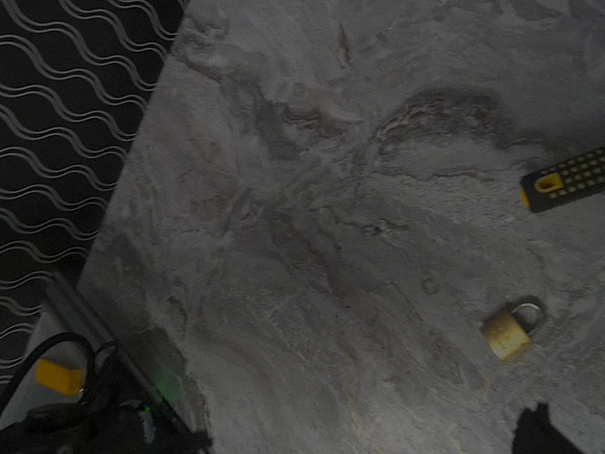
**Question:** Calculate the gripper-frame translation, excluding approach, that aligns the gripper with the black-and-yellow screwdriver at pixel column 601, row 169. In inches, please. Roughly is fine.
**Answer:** 7 right / 0 up

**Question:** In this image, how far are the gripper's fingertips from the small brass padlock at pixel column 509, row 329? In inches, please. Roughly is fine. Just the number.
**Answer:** 9

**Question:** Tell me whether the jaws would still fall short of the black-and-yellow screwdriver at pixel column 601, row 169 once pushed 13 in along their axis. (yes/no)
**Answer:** no

